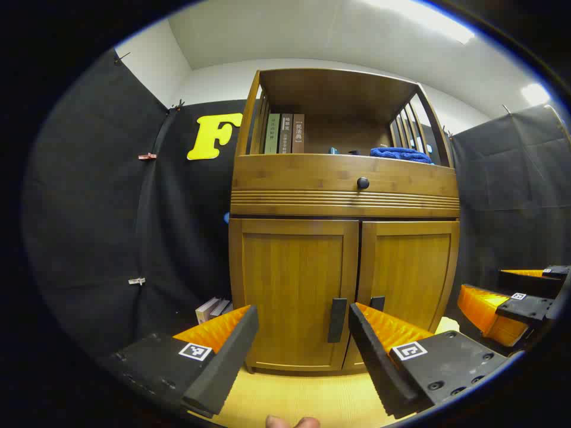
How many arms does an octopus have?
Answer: An octopus has eight arms.
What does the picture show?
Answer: A brown cabinet with books and a blue cloth on its upper shelf stands in front of black drapes, with a yellow letter F to its left and gripper jaws in the foreground.
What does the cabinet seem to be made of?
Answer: The cabinet seems to be made of wood.
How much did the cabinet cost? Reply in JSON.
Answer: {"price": null, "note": "The photo can't tell what the cabinet cost."}
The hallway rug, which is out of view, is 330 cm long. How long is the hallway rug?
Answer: The hallway rug is 330 cm long.
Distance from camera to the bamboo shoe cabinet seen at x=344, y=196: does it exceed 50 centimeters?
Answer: No
